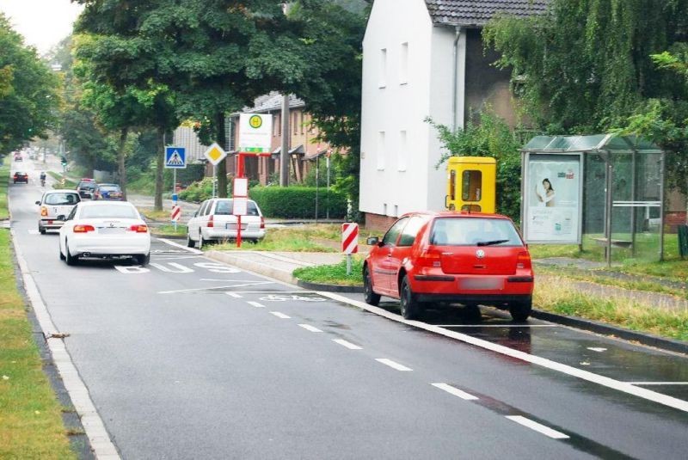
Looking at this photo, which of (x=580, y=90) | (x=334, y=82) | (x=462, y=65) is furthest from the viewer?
(x=334, y=82)

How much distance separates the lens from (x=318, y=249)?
3247 centimetres

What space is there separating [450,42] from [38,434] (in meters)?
31.9

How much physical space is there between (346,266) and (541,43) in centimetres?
951

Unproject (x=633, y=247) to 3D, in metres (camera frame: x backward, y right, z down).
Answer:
(-25.38, 6.03, 0.36)

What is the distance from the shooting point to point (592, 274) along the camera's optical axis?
2309 centimetres

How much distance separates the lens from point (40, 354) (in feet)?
39.0

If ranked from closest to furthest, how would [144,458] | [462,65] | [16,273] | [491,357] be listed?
[144,458]
[491,357]
[16,273]
[462,65]

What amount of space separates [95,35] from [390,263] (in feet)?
104

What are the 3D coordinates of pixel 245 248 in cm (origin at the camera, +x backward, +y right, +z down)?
(-3334, -269, 49)

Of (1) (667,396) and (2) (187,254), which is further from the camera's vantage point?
(2) (187,254)

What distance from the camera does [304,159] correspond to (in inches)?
2921

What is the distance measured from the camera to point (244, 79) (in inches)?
1754

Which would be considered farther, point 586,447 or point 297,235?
point 297,235

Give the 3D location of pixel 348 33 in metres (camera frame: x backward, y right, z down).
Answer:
(-47.50, 0.18, -7.68)

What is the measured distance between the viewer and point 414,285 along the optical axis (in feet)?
53.8

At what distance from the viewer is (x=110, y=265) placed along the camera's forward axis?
92.5 feet

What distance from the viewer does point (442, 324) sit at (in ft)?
54.0

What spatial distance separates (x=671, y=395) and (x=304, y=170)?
67.4 meters

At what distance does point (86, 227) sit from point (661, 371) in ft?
57.5

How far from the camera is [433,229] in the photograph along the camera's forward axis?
1653 centimetres

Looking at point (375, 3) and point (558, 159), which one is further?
point (375, 3)

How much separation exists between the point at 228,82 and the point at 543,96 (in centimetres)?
1693
